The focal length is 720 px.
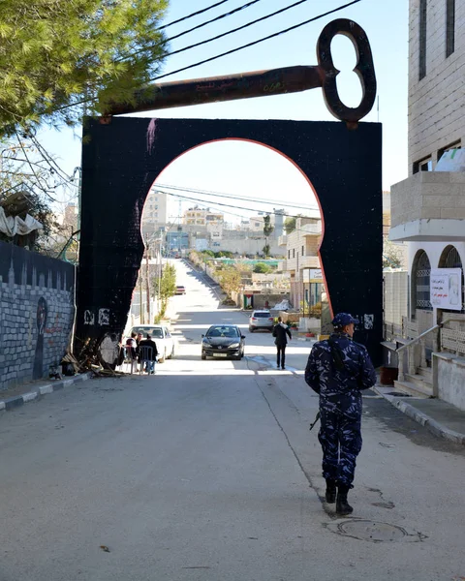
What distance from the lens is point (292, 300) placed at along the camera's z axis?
254ft

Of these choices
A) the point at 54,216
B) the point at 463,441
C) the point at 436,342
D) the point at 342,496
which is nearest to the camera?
the point at 342,496

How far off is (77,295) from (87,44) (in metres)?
13.7

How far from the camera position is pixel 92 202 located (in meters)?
21.8

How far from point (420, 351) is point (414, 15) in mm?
10690

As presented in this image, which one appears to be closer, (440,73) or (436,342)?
(436,342)

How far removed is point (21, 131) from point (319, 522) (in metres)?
8.13

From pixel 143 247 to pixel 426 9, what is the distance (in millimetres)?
10724

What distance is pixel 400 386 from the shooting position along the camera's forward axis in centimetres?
1748

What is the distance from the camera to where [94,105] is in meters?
11.0

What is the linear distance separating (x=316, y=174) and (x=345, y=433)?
646 inches

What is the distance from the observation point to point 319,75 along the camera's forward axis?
2064cm

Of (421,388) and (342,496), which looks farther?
(421,388)

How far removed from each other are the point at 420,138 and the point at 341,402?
1603 centimetres

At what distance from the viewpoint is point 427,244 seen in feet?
65.6

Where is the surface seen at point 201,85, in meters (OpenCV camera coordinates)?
(-0.86, -5.76, 20.25)

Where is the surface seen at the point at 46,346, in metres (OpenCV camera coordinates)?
(-4.97, 1.49, 19.30)

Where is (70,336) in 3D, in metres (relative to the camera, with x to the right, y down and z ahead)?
(-4.91, 1.39, 21.80)

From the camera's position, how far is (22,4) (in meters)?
8.78

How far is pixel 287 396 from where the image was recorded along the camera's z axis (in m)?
16.4

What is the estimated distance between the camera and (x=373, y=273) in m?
21.8

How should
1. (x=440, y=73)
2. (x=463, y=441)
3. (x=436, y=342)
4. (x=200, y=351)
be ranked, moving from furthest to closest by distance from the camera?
1. (x=200, y=351)
2. (x=440, y=73)
3. (x=436, y=342)
4. (x=463, y=441)

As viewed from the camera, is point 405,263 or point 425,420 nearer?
point 425,420
